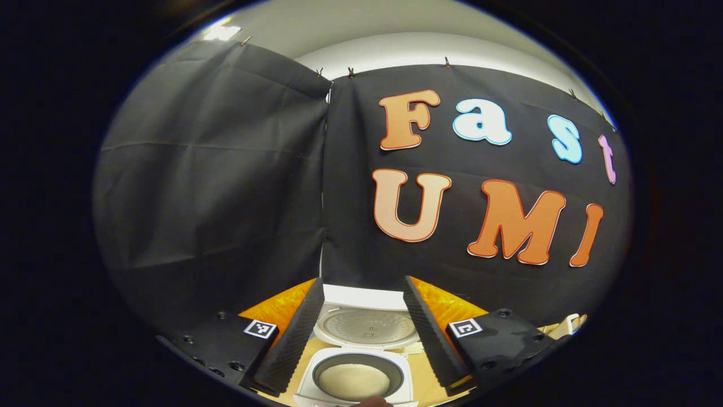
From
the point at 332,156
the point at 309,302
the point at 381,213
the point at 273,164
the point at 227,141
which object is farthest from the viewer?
the point at 332,156

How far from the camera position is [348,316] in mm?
252

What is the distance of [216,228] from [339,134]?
76.4 cm

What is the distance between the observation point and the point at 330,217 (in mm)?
967

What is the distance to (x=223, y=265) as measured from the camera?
48.1 cm

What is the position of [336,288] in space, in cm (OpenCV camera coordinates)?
(-4.3, 15.5, 26.6)

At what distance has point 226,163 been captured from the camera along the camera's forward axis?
1.558ft

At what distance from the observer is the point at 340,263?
0.973 m

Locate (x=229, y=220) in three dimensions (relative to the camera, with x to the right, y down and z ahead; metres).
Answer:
(-0.466, 0.063, 0.508)

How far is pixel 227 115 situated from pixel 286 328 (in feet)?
2.372

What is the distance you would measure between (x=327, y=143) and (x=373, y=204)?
451mm

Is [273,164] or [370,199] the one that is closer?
[273,164]

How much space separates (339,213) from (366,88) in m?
0.791

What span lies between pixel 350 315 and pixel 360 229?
2.142ft

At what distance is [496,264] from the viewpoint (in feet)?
1.567

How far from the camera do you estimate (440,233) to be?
0.612m

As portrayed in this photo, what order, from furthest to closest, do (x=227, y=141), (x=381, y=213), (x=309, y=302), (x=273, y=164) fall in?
(x=381, y=213) → (x=273, y=164) → (x=227, y=141) → (x=309, y=302)

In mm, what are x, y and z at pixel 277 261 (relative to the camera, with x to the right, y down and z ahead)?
(-388, 293, 725)

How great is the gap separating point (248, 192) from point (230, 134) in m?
0.256

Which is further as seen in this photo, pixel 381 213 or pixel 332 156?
pixel 332 156

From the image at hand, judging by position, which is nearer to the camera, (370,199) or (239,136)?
(239,136)

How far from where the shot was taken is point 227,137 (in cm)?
46.1

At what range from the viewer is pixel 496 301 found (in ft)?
1.491
